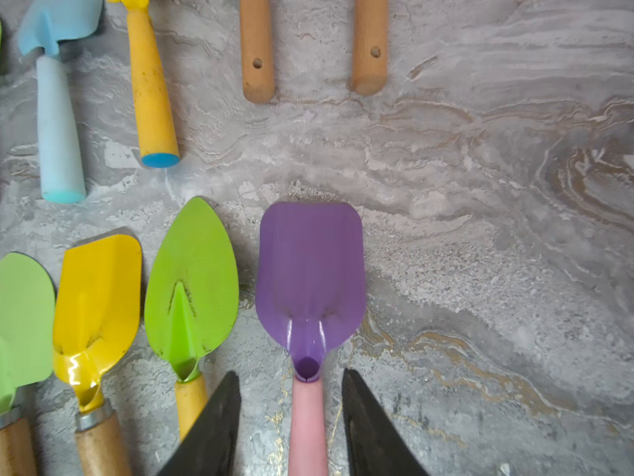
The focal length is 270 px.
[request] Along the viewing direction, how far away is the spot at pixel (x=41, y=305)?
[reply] 18.6 cm
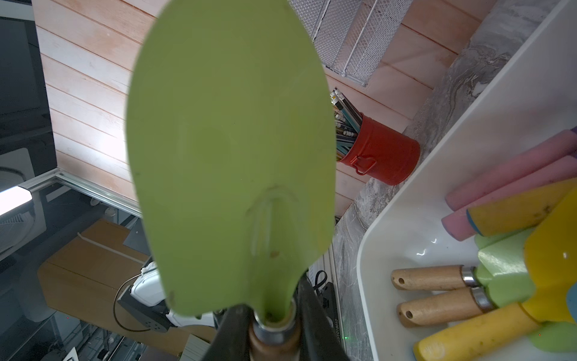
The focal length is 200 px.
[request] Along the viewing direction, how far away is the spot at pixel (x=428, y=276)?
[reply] 22.3 cm
